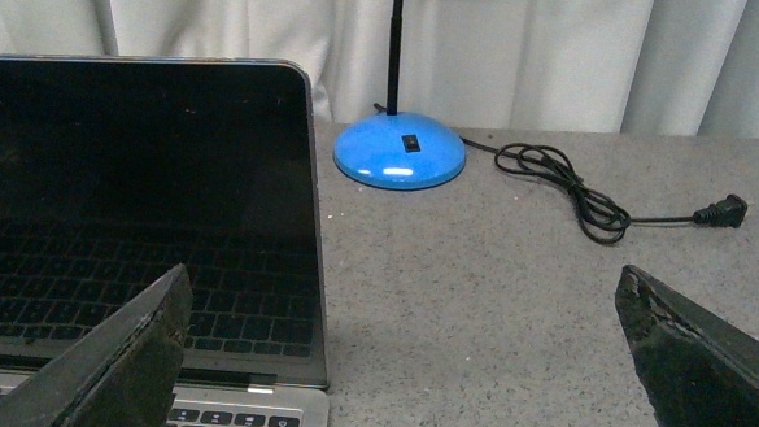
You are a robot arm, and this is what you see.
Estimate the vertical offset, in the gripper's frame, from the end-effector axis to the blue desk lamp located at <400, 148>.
18.9 cm down

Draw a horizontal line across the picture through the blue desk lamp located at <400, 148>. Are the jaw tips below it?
yes

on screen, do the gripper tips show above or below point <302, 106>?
below

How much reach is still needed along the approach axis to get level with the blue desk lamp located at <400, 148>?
40.0 cm

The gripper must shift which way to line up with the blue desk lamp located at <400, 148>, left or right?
right

